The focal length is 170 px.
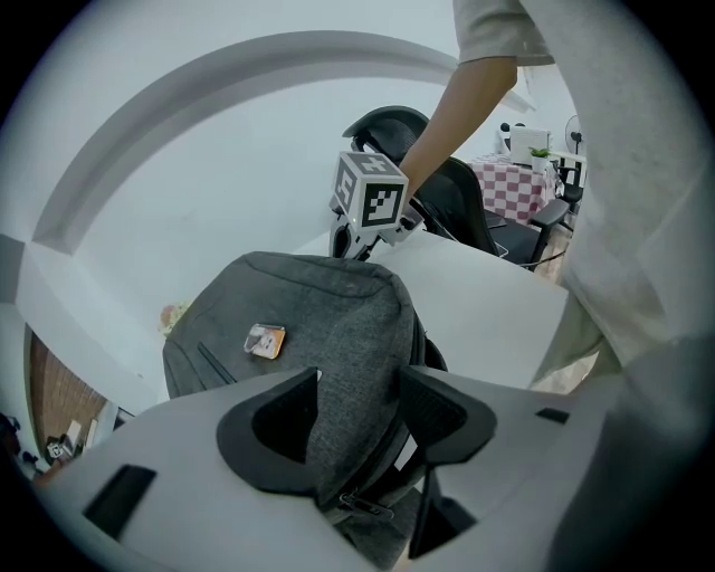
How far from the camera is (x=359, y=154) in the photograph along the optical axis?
0.171m

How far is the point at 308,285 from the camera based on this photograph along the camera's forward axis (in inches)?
9.48

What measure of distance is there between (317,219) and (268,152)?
0.332m

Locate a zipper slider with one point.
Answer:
[358, 503]

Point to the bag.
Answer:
(324,336)

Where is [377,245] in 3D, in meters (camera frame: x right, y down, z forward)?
(0.041, -0.094, 0.383)

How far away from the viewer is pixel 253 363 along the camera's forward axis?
186 millimetres

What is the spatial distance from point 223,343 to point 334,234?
0.256 metres

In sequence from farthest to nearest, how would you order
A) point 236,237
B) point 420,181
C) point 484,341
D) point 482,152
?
point 482,152, point 236,237, point 420,181, point 484,341

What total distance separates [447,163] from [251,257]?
17.63 inches

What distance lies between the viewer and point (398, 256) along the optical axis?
1.064 ft

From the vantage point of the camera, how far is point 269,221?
0.599m

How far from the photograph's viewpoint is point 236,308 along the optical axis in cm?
25.0

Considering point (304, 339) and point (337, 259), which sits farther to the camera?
point (337, 259)

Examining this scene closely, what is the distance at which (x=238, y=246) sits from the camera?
572 mm

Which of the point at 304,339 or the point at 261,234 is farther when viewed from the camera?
the point at 261,234

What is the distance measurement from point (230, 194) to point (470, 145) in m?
1.620

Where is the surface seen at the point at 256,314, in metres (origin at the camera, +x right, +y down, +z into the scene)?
(-0.160, 0.045, 0.237)

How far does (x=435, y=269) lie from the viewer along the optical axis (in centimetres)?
26.4
